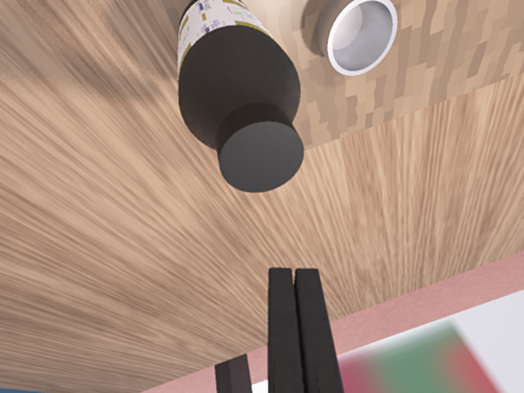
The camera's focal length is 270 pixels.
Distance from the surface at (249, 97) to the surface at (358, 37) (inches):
6
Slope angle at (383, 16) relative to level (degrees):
85
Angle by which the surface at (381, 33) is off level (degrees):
85
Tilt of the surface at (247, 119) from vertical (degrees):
0
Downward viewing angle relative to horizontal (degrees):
44
